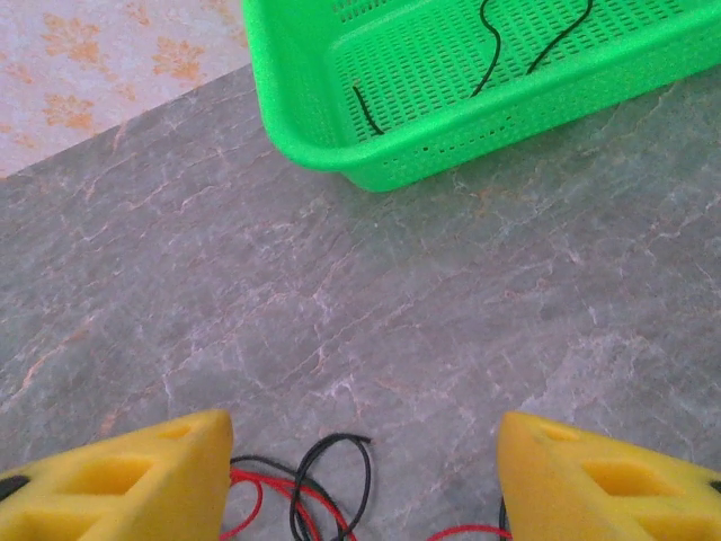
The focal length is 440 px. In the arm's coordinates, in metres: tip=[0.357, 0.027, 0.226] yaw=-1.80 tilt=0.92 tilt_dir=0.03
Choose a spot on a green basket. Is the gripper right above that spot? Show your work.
Green basket: pixel (417, 56)
Where the gripper would land: (473, 452)
Gap right in the picture ~ -0.015 m
Gap up in the picture ~ 0.337 m
Picture right, in the arm's axes = (cos(yaw), sin(yaw)) = (cos(-1.80), sin(-1.80)) = (-0.227, -0.974)
Picture up, in the arm's axes = (-sin(yaw), cos(yaw)) = (0.974, -0.227)
Move = gap right * picture right + gap up * picture up = -0.015 * (-0.227, -0.974) + 0.337 * (0.974, -0.227) = (0.332, -0.062) m
New position = tip + move = (0.357, 0.027) + (0.332, -0.062) = (0.689, -0.035) m
Distance to move = sqrt(0.332**2 + (-0.062)**2) = 0.338 m
Lined up (within 0.02 m)? 0.338 >= 0.02, so no
